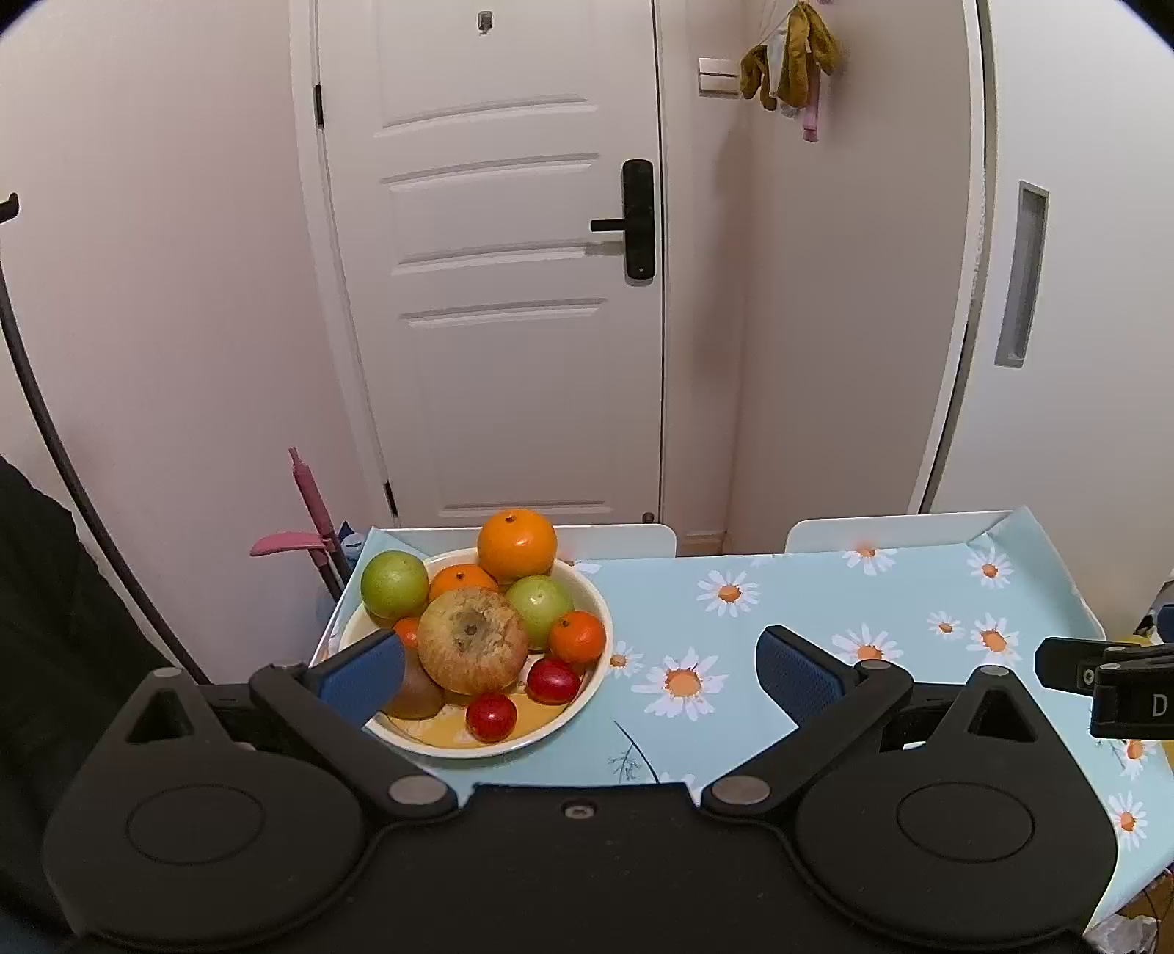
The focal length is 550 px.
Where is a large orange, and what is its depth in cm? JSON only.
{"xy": [516, 545], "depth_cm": 39.7}
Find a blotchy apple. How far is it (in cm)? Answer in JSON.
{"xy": [474, 641], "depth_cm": 32.1}
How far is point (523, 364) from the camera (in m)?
1.271
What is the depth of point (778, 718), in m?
0.340
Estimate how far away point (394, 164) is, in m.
0.991
